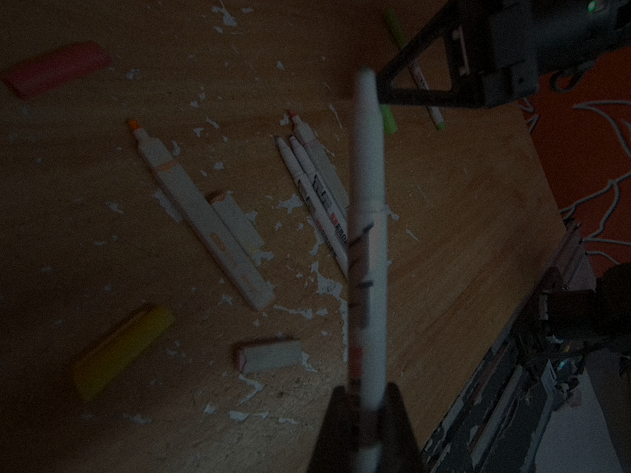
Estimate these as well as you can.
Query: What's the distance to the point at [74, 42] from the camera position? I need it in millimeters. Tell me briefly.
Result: The point at [74, 42] sits about 176 mm away.
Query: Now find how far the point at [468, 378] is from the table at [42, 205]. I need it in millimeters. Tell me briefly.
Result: Roughly 337 mm.
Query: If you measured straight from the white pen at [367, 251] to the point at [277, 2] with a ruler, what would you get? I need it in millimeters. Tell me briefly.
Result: 265 mm or so.
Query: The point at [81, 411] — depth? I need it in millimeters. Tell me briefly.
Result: About 149 mm from the camera.
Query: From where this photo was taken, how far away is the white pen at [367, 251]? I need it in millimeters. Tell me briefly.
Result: I'd say 72 mm.
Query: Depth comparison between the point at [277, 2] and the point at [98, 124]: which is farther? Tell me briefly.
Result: The point at [277, 2] is further.
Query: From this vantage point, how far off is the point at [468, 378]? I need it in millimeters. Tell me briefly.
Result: Estimated at 282 mm.
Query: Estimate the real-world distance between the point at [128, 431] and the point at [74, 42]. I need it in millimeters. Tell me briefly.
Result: ~185 mm
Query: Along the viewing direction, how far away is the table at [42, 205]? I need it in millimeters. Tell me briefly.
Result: Its depth is about 157 mm.
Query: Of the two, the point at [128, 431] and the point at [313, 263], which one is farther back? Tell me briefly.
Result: Farther: the point at [313, 263]
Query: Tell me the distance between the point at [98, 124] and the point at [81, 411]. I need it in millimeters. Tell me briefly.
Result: approx 129 mm
